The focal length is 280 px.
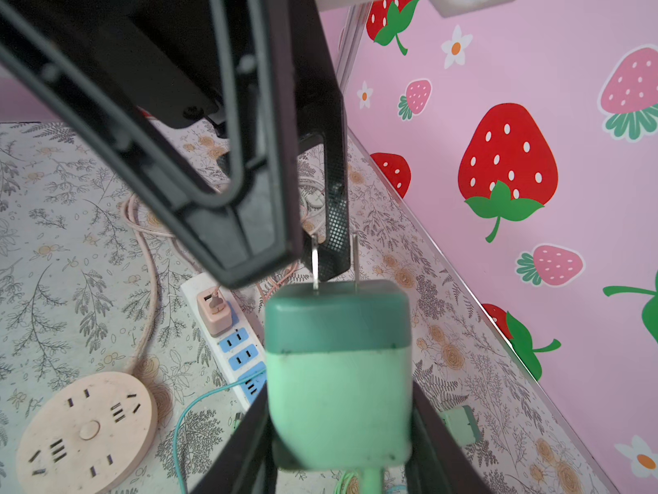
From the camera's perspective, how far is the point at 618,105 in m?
0.336

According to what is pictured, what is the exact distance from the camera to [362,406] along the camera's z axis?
76mm

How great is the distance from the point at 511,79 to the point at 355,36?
411 millimetres

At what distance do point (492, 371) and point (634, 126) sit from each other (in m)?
0.383

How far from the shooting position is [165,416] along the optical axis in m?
0.324

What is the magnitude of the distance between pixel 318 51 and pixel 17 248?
49.2 centimetres

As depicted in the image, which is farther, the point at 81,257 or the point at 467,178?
the point at 467,178

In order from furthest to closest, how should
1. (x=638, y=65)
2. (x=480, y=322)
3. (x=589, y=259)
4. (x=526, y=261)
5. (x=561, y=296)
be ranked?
(x=480, y=322) → (x=526, y=261) → (x=561, y=296) → (x=589, y=259) → (x=638, y=65)

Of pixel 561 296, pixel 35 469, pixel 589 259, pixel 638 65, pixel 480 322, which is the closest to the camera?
pixel 35 469

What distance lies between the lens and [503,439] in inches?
15.99

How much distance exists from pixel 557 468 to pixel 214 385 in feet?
1.663

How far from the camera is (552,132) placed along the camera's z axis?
0.401m

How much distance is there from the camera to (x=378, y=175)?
2.332ft

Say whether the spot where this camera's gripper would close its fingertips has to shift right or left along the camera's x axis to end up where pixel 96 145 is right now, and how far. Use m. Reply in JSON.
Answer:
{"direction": "left", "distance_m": 0.046}

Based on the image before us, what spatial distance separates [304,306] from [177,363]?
1.159 ft

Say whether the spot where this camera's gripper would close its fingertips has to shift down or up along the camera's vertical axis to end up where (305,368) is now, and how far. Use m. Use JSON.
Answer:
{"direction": "up", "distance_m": 0.018}

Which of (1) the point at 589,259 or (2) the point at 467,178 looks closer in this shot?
(1) the point at 589,259

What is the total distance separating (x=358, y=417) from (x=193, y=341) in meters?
0.357

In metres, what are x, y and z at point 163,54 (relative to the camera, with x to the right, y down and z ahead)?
(-0.050, -0.055, 0.086)

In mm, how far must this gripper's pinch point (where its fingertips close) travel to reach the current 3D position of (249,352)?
289

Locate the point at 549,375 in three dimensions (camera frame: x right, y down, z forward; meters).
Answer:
(0.394, 0.214, 0.478)

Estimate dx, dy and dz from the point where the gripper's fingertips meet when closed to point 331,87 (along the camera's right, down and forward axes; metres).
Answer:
(-0.002, -0.117, 0.031)

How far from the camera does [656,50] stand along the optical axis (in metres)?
0.300

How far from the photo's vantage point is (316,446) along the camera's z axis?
0.252 ft

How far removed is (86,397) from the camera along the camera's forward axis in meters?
0.293

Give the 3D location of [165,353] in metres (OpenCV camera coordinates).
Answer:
(-0.203, 0.123, 0.357)
